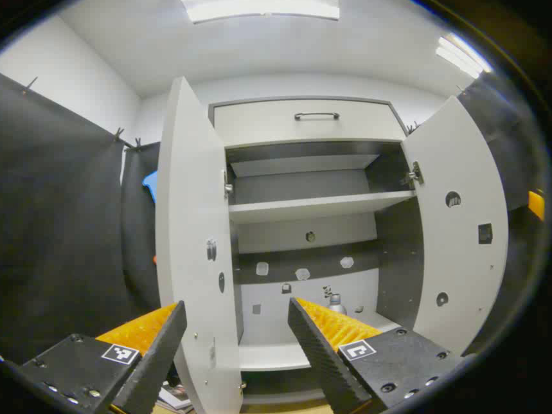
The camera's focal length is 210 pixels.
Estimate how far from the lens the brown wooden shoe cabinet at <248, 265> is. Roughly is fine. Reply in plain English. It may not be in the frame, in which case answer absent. absent
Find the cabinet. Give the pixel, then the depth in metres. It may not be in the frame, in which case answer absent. <307, 121>, 0.48 m
